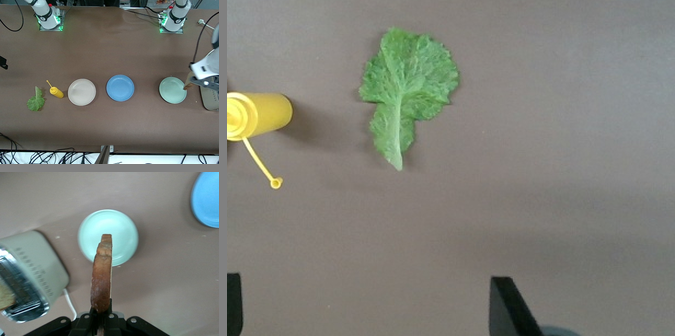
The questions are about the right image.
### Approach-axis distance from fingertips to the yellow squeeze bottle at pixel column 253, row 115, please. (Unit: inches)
10.4 inches

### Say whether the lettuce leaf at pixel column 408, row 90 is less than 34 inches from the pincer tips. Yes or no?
yes

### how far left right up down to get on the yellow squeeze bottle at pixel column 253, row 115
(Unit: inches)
5.1 inches to the left / 1.8 inches up

